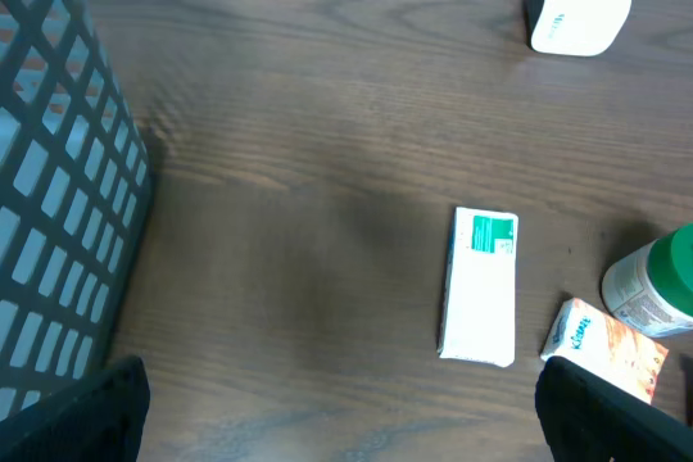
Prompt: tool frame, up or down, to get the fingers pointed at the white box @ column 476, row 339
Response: Shift down.

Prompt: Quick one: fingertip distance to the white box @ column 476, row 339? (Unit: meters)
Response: My estimate: 0.236 meters.

